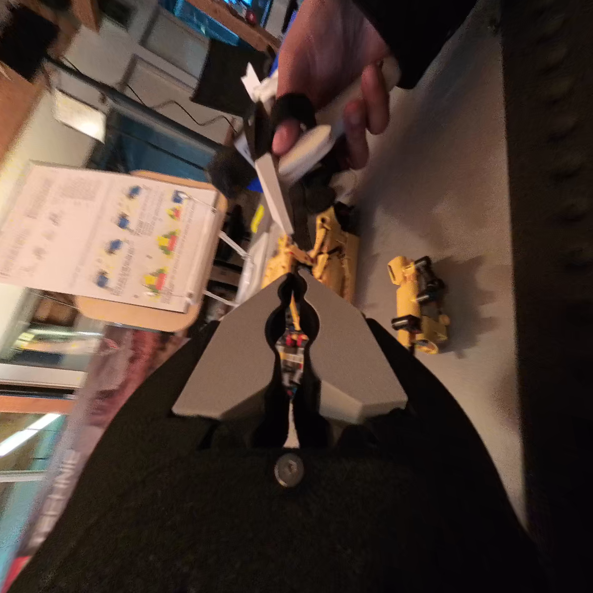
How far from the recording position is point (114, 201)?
543mm

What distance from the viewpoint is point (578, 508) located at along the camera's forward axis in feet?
0.278

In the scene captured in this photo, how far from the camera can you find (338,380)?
0.238ft

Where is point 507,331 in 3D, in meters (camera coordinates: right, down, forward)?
(0.111, 0.019, 0.131)

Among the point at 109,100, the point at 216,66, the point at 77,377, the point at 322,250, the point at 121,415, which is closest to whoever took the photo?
the point at 121,415

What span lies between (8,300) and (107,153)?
2409mm

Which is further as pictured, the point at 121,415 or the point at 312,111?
the point at 312,111

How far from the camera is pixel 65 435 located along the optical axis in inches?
15.81

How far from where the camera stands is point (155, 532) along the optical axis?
4.2 cm

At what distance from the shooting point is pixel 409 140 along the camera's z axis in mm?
239

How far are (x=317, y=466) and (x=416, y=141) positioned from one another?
27.4 cm

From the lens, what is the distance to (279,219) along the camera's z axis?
0.554 feet

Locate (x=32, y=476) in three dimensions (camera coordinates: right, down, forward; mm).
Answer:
(-2893, 1971, 2730)

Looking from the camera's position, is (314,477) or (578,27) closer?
(314,477)

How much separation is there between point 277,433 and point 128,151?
515.1cm

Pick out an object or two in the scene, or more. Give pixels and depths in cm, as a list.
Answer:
- smaller yellow sub-assembly [417,304]: 15.0 cm
- yellow brick assembly [334,253]: 25.6 cm
- grey table [449,199]: 18.3 cm

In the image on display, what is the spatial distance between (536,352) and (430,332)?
0.047m

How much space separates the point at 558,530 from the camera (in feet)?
0.290
